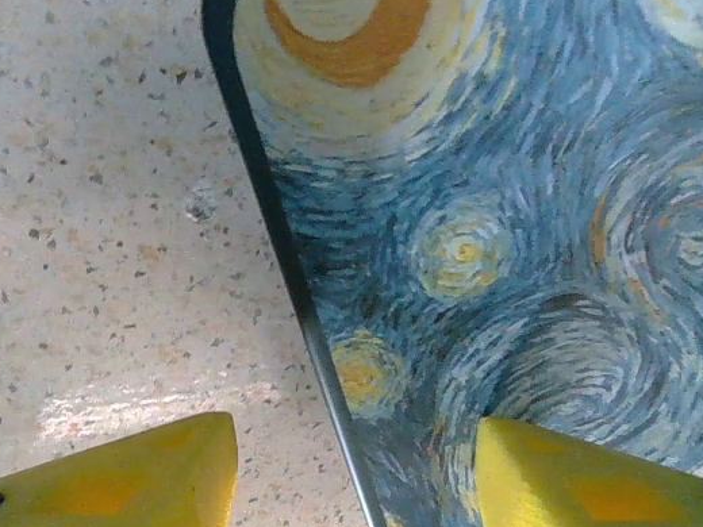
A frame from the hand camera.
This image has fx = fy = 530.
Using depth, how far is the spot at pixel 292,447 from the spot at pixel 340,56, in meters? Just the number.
0.123
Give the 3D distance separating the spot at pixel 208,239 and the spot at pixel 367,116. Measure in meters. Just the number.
0.056
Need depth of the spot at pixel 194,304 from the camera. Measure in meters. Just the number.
0.146
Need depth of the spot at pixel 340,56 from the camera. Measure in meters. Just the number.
0.114
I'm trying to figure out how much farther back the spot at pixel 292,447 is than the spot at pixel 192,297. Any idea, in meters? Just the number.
0.028
